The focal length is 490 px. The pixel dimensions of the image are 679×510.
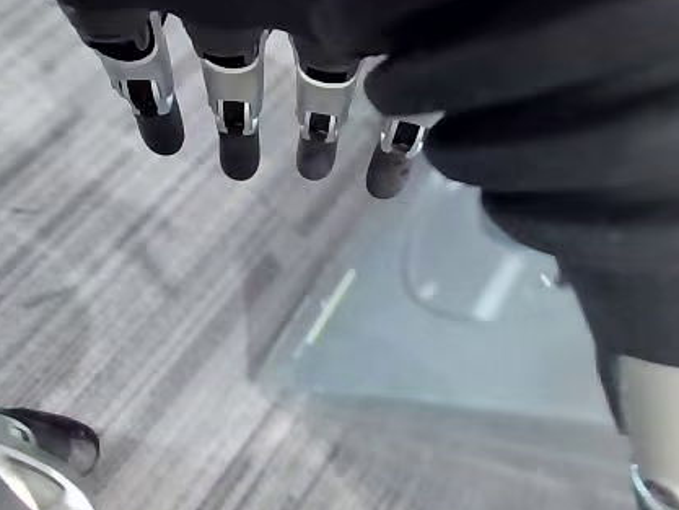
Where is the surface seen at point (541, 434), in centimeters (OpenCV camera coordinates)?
(13.2, 11.7, 32.1)

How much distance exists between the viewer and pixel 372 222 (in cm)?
66.7

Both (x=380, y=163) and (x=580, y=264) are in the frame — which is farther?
(x=380, y=163)

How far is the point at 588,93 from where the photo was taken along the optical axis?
0.201 feet

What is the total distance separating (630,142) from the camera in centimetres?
6.1

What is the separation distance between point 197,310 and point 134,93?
47.4 cm

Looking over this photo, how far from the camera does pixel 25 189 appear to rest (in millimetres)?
554

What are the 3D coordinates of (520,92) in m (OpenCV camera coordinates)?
(0.024, -0.021, 0.064)

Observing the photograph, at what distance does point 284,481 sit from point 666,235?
1.956 feet

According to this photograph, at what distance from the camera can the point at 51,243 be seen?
55.3 cm

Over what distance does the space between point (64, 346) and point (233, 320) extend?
0.18 m

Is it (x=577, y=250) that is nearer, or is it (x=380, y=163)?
(x=577, y=250)

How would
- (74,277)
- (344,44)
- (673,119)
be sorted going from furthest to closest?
(74,277) > (344,44) > (673,119)

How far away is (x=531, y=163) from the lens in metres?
0.07

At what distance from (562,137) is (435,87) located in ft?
0.06

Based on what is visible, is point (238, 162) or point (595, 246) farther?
point (238, 162)

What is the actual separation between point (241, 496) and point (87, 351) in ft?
0.79

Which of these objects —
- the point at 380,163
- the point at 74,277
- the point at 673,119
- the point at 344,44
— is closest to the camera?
the point at 673,119

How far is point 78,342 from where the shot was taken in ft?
1.79

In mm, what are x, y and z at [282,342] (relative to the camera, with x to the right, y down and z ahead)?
(-71, 110, 612)

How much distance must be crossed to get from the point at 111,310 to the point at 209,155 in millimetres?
219

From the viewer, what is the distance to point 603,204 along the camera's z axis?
0.08 metres

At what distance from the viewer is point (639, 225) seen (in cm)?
7.7
